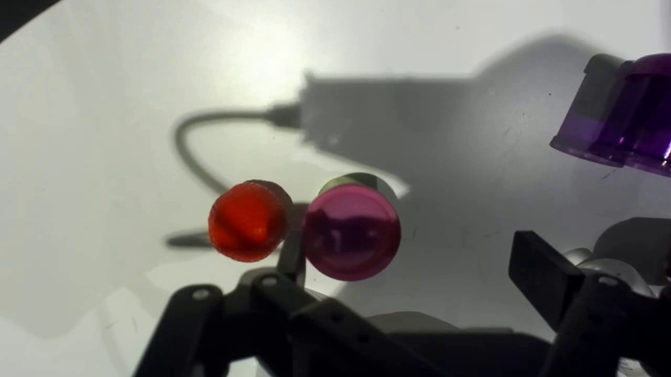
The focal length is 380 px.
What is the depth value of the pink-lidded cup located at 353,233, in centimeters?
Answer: 19.3 centimeters
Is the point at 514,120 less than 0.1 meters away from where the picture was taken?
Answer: no
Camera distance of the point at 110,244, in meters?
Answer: 0.249 meters
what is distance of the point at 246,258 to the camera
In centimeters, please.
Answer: 21.5 centimeters
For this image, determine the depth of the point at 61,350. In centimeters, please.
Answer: 26.5 centimeters
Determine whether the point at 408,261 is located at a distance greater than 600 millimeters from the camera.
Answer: no
